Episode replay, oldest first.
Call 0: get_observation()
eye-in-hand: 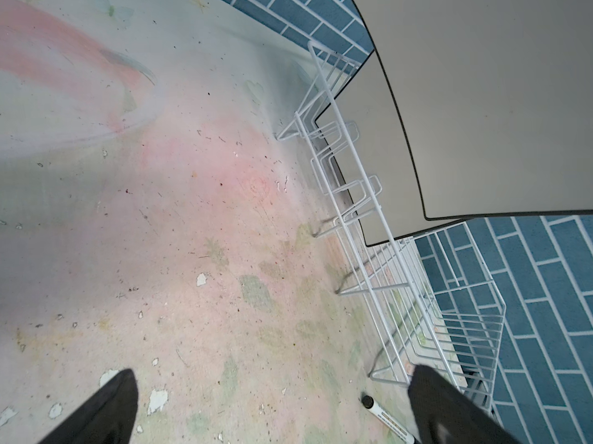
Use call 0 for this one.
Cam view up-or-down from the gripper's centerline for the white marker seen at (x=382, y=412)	down
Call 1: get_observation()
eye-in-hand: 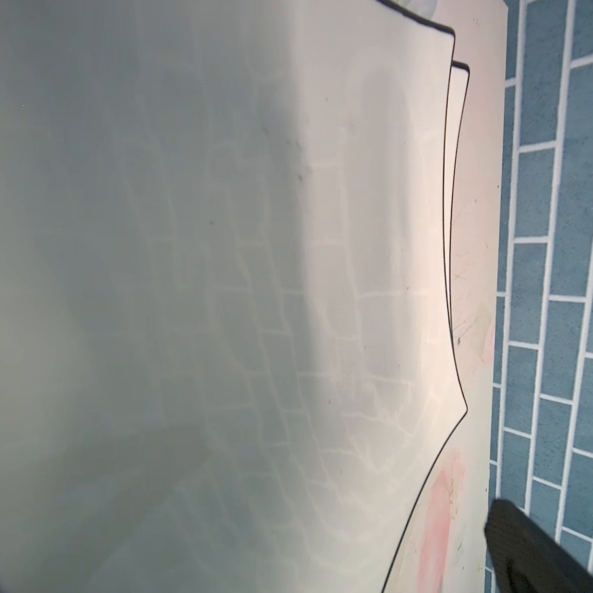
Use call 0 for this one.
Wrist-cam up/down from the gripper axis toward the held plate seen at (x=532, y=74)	up
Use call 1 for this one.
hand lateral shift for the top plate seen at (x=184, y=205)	4.6 centimeters to the left
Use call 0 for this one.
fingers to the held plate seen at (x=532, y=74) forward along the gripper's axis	18.7 centimeters
